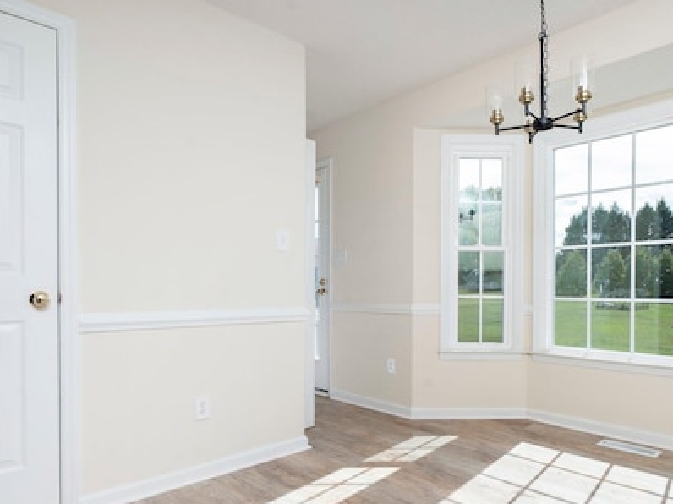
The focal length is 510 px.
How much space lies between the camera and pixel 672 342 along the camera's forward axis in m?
3.08

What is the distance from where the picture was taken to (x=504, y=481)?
2.55 metres

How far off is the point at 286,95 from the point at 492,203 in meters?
1.81

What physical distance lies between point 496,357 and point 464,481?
147 centimetres

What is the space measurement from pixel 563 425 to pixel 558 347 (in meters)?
0.58

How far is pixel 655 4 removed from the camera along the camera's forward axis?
270cm

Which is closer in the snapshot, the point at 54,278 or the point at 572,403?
the point at 54,278

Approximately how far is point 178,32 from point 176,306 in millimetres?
1427

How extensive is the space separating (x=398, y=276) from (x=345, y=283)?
0.67 metres

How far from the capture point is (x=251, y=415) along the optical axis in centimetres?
301

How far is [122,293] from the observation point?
2606mm

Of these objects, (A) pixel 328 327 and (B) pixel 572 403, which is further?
(A) pixel 328 327

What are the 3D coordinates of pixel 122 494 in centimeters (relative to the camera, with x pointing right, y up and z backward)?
(-101, -117, -249)

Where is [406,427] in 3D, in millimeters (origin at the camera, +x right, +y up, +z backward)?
(536, -1319, -3697)

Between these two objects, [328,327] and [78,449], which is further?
[328,327]

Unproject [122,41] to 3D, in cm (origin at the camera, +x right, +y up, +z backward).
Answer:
(-101, 100, -271)

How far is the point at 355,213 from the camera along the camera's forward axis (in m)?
4.63

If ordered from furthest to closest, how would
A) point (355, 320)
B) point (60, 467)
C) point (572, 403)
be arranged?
point (355, 320), point (572, 403), point (60, 467)

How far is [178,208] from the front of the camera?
9.22ft

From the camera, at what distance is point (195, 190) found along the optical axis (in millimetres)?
2882

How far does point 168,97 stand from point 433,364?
8.55ft

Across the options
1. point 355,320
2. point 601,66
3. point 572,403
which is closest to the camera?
point 601,66

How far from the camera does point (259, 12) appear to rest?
3.08m
